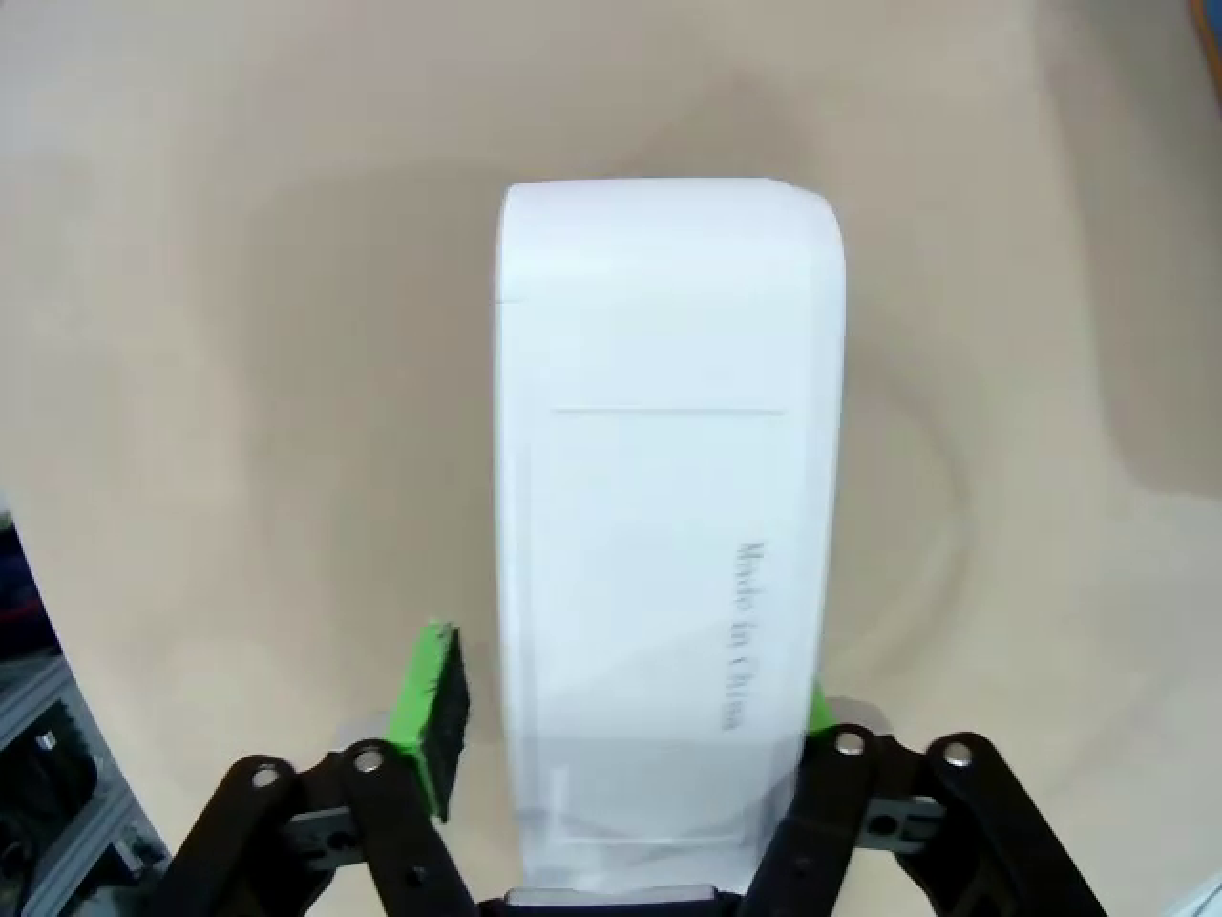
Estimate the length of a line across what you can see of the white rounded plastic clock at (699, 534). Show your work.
True size ≈ 4.8 cm
Edge pixels: (497, 534), (831, 534)
Size in the image = 831 - 497 = 334 px
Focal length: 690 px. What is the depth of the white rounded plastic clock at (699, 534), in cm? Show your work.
Depth = focal length × true size / size in the image = 690 × 4.8 / 334 = 9.9 cm
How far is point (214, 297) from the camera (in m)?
0.15
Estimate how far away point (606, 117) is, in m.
0.14
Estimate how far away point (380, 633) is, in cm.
17.1
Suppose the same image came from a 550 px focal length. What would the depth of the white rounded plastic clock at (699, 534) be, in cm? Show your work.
Depth = focal length × true size / size in the image = 550 × 4.8 / 334 = 7.9 cm
